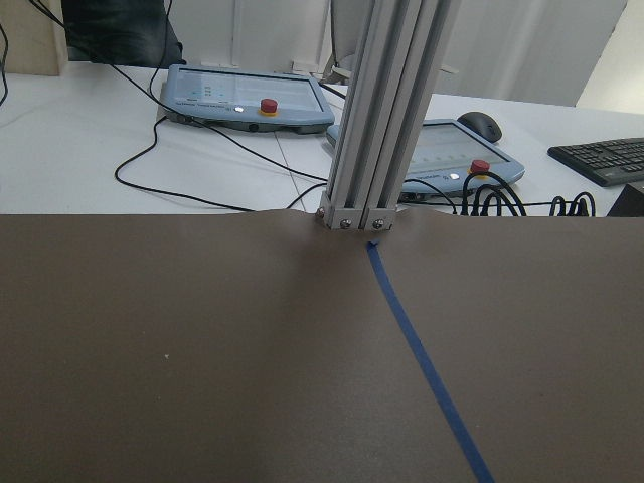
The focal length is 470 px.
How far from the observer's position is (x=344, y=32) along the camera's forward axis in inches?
64.75

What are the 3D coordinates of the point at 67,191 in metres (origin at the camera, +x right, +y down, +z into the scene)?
(-0.317, -0.065, 0.583)

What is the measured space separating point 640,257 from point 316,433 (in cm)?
42.2

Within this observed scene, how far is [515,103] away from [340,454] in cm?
116.3

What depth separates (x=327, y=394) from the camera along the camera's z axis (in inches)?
11.45

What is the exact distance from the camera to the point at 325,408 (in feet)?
0.93

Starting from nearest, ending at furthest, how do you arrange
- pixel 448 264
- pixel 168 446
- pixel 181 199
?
pixel 168 446
pixel 448 264
pixel 181 199

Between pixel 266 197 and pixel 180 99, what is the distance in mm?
280

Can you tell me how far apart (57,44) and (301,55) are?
5.019ft

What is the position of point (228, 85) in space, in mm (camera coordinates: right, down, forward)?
(-173, -295, 869)

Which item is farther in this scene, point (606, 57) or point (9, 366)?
point (606, 57)

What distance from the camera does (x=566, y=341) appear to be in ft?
1.21

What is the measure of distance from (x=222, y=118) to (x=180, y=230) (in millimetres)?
424

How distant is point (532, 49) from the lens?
2.08 m

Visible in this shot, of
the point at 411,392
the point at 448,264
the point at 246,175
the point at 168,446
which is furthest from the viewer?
the point at 246,175

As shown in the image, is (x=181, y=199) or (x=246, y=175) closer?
(x=181, y=199)

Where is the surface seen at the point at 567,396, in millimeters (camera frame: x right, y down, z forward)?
(171, 107, 326)

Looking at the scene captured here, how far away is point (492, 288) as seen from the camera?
408mm

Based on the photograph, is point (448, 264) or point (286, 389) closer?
point (286, 389)

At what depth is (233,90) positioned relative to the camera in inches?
33.67

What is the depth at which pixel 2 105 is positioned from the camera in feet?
2.40

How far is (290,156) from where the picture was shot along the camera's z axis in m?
0.75

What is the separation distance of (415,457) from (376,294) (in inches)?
5.25
